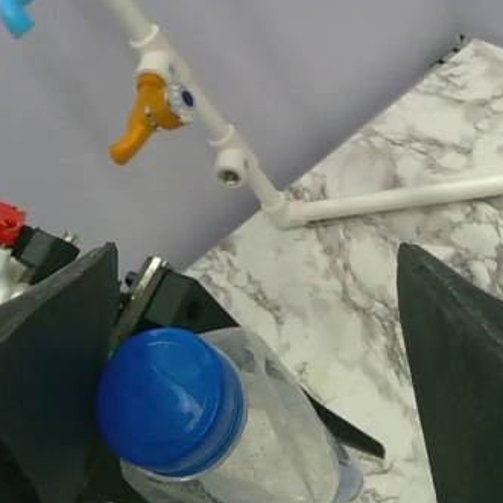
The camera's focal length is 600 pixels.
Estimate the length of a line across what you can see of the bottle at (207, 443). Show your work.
Physical size ≈ 5.3 cm
Endpoints: (139, 492), (294, 381)
Apparent size = √((294 − 139)² + (492 − 381)²) = 191 px
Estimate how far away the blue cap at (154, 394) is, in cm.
13.1
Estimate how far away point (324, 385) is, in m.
0.626
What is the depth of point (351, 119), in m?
0.907
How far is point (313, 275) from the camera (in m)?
0.728
